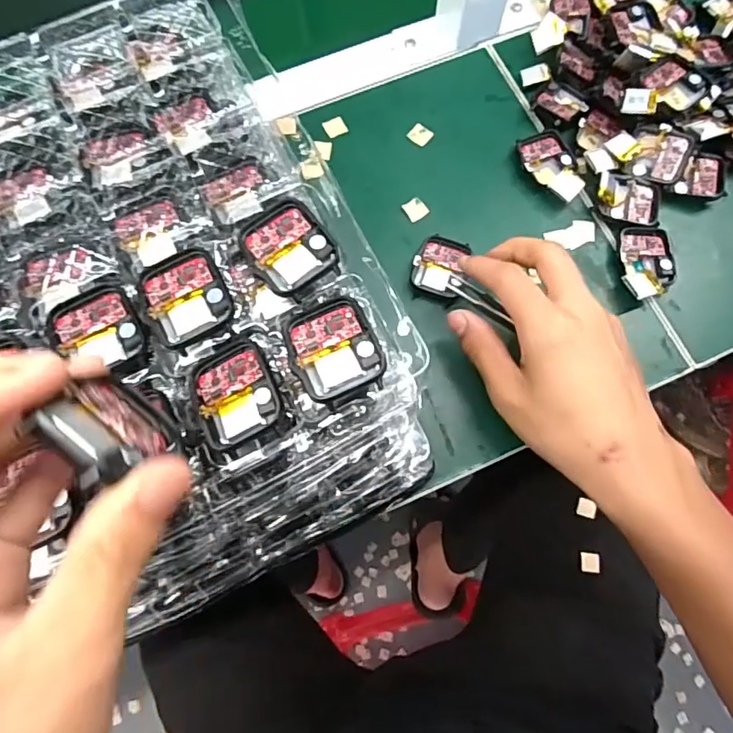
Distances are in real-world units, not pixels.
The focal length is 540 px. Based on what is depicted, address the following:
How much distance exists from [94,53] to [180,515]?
0.27 meters

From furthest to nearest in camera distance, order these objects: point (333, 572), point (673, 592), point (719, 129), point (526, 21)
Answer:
point (333, 572), point (526, 21), point (719, 129), point (673, 592)

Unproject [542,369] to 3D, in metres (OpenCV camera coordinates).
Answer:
(0.092, 0.000, 0.283)

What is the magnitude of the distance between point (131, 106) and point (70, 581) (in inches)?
9.68

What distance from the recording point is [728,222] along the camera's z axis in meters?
0.39

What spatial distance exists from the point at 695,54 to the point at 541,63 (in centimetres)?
11.3

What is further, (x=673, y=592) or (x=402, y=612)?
(x=402, y=612)

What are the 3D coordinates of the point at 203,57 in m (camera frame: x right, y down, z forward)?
(-0.094, -0.178, 0.292)

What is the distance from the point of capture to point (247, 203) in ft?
0.89

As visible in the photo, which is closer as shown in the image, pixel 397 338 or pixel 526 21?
pixel 397 338

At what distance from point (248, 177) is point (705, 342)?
31.6 centimetres

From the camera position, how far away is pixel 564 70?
0.40m

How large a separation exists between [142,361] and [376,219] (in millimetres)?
208

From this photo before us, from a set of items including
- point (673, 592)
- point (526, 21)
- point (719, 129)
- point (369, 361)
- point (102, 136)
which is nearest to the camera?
point (369, 361)

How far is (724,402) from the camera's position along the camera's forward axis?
1106mm

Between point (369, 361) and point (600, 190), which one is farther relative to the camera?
point (600, 190)

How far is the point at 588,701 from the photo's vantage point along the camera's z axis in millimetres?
431

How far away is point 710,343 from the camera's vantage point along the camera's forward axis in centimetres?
36.3

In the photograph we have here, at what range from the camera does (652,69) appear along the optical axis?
37.5cm

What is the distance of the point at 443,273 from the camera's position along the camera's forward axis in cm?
37.0

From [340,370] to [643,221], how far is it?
0.903 feet

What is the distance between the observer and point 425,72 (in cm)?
40.8

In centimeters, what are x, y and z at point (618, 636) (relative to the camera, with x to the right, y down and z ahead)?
(21.6, 22.9, 48.2)
